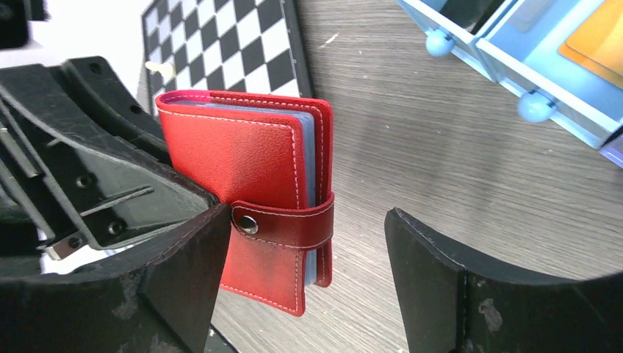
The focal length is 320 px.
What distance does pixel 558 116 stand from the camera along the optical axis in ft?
0.655

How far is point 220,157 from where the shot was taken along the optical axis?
0.135m

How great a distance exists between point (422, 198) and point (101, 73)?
0.236 meters

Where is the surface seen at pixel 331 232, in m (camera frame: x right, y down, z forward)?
(0.008, 0.025, 0.146)

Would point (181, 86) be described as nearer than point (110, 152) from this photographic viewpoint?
No

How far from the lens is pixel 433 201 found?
0.825 ft

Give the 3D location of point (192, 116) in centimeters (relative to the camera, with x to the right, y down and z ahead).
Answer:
(-5.0, -2.5, 13.1)

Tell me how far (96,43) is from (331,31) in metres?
0.485

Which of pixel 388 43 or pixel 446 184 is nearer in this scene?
pixel 446 184

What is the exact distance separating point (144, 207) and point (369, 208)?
0.184 m

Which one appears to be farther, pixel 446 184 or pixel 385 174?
pixel 385 174

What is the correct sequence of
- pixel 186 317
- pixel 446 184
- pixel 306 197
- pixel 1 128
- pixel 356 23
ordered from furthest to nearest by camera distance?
pixel 356 23, pixel 446 184, pixel 1 128, pixel 306 197, pixel 186 317

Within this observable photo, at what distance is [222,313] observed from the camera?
0.408 m

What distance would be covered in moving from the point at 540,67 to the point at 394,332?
227 millimetres

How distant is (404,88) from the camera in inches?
10.61

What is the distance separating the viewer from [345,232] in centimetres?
30.0

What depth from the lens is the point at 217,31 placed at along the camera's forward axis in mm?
402

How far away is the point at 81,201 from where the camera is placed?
0.166 metres

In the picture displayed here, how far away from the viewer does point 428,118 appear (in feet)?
0.842

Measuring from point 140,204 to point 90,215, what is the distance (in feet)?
0.095

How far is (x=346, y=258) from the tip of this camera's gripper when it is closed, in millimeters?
164

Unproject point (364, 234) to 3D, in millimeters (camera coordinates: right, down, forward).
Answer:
(46, 52, 289)

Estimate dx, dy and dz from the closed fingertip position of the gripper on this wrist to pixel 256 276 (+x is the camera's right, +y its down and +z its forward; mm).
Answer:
(-25, 32, 8)

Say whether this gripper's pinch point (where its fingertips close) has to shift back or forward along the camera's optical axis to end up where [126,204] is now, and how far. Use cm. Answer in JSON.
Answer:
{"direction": "forward", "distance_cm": 2.0}

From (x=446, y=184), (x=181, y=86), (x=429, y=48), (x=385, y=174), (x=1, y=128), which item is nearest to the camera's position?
(x=1, y=128)

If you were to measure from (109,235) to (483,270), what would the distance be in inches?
7.20

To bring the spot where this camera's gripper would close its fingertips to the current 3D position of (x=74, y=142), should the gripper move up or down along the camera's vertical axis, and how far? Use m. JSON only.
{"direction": "up", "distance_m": 0.034}
